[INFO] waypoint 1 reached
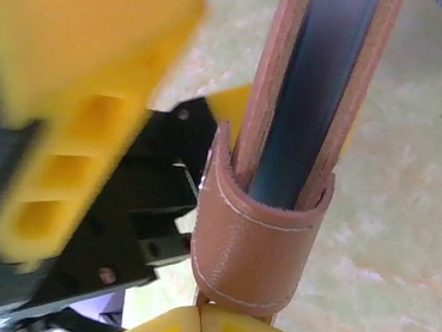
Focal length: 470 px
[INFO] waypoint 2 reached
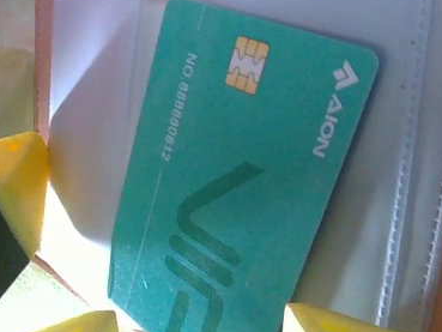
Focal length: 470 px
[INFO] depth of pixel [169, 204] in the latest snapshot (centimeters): 12.7
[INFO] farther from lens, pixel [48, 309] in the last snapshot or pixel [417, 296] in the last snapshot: pixel [48, 309] in the last snapshot
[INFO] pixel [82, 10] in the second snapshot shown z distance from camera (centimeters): 15.5
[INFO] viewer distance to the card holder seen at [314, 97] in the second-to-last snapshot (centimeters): 8.4
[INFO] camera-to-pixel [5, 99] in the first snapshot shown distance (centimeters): 6.9
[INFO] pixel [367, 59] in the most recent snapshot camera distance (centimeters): 9.3
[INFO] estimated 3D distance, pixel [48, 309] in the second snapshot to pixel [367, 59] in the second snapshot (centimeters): 15.2
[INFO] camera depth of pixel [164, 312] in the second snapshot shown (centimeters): 13.2
